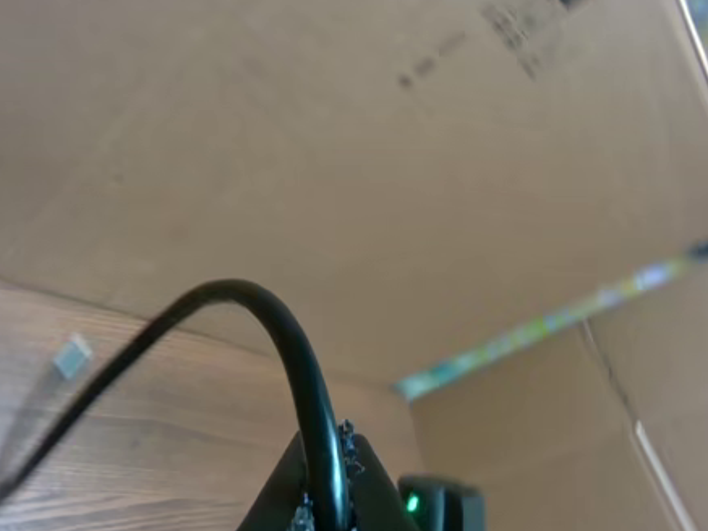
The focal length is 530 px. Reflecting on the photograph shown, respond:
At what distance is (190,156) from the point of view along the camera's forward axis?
1.834ft

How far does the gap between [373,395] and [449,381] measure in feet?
0.59

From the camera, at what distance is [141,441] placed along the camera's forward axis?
68.0cm

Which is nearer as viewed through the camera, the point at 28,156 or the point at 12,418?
the point at 28,156

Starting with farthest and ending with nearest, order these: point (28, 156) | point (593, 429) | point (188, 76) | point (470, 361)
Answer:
1. point (470, 361)
2. point (593, 429)
3. point (28, 156)
4. point (188, 76)

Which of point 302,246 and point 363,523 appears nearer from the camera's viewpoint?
point 363,523

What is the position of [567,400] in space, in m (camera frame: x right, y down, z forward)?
(0.400, 0.254, 0.995)

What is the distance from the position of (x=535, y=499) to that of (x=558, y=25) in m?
0.82

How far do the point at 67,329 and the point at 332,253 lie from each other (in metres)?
0.37

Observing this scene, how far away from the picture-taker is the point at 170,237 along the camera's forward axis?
2.147ft

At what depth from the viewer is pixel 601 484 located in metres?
0.91

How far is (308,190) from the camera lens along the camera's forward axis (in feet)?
2.09

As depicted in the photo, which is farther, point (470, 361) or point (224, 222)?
point (470, 361)

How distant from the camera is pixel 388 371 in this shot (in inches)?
44.29

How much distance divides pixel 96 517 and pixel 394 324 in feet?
1.80

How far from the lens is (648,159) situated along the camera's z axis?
696 millimetres

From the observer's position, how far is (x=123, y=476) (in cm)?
63.7

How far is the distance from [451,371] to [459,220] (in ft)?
1.74

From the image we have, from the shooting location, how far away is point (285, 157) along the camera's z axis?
1.924ft

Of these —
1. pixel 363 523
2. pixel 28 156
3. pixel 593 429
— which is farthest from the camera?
pixel 593 429

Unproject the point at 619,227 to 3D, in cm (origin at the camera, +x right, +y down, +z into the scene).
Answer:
(40.6, -5.8, 81.6)

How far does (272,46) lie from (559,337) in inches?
32.29

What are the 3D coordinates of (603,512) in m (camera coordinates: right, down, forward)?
(0.422, 0.418, 0.894)
